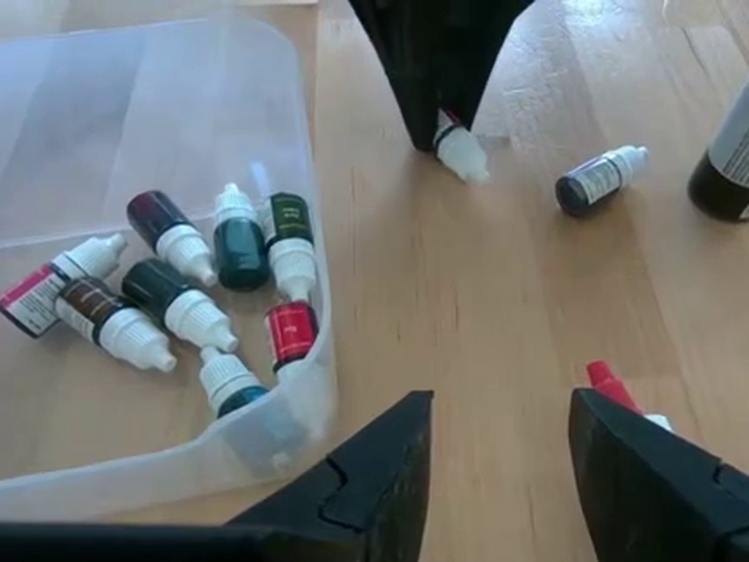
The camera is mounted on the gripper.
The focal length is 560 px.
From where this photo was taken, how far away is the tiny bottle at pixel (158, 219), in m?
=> Approximately 0.221 metres.
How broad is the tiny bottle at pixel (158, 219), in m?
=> Something like 0.018 metres.
